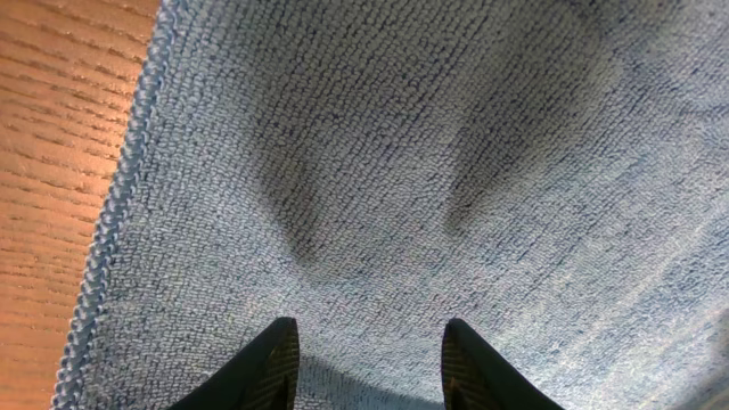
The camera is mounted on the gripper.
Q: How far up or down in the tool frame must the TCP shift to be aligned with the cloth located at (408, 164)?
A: 3.8 centimeters up
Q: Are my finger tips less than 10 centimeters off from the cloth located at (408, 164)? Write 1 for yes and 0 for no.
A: 1
